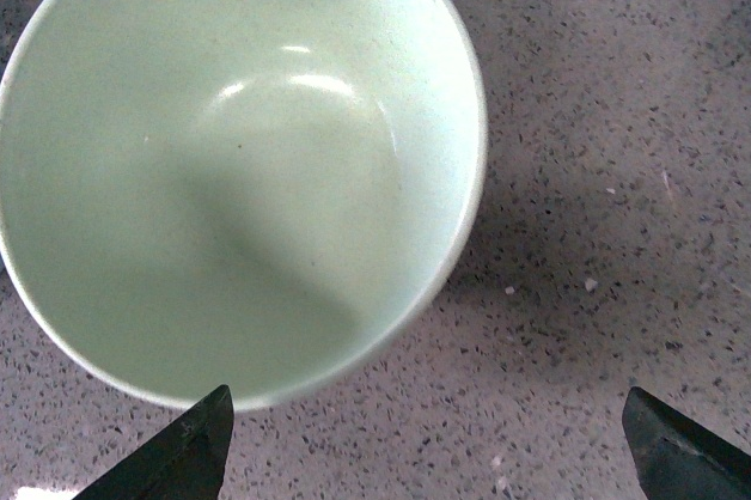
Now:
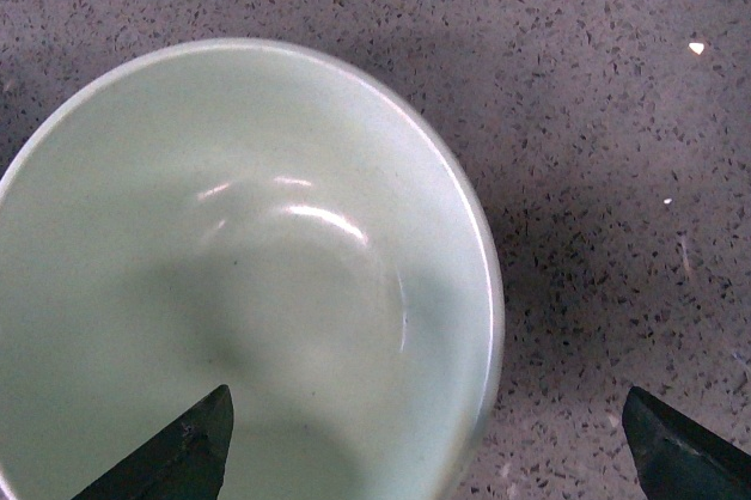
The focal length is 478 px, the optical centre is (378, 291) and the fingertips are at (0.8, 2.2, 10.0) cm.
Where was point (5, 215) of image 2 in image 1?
[27, 68]
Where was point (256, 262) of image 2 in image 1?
[260, 146]
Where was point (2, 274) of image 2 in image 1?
[25, 124]
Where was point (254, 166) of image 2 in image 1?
[261, 46]
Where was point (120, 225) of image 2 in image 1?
[130, 98]
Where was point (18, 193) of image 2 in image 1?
[38, 46]
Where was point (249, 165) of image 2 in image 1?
[256, 46]
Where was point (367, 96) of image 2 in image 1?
out of view
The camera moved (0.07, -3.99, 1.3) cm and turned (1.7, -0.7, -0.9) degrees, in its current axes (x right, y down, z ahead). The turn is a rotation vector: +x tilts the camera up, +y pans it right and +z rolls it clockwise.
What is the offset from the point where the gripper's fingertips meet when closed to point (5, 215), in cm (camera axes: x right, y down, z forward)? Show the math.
Same point in image 1: (27, 68)
Lens distortion: small
Corrected for the turn = (27, 68) rotated by (-1.7, 0.7, 0.9) degrees = (44, 82)
Disparity in y = 82 - 215 = -133 px
Pixels from centre = 82 - 291 = -209 px
Depth = (focal length * move down - pixels from centre * move ahead) / disparity = (478 * (-3.99) - (-209) * 1.3) / (-133) = (-1907.22 - (-271.7)) / (-133) = -1635.52 / (-133) = 12.3 cm
Right of the camera = (x - centre x) * depth / focal length = (5 - 378) * 12.3 / 478 = -9.6 cm
Down from the camera = (y - centre y) * depth / focal length = (215 - 291) * 12.3 / 478 = -2.0 cm
Offset = (right, down, depth) - fingertips = (-9.6, -2.0, 12.3) - (0.8, 2.2, 10.0) = (-10.4, -4.2, 2.3) cm
If I closed now, would that point be between the fingertips? no
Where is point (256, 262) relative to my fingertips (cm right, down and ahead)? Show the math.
Same point in image 1: (260, 146)
Lens distortion: small
Corrected for the turn = (260, 146) rotated by (-1.7, 0.7, 0.9) degrees = (269, 160)
Disparity in y = 160 - 262 = -102 px
Pixels from centre = 160 - 291 = -131 px
Depth = (focal length * move down - pixels from centre * move ahead) / disparity = (478 * (-3.99) - (-131) * 1.3) / (-102) = (-1907.22 - (-170.3)) / (-102) = -1736.92 / (-102) = 17.0 cm
Right of the camera = (x - centre x) * depth / focal length = (256 - 378) * 17.0 / 478 = -4.3 cm
Down from the camera = (y - centre y) * depth / focal length = (262 - 291) * 17.0 / 478 = -1.0 cm
Offset = (right, down, depth) - fingertips = (-4.3, -1.0, 17.0) - (0.8, 2.2, 10.0) = (-5.1, -3.2, 7.0) cm
If I closed now, would that point be between the fingertips? no
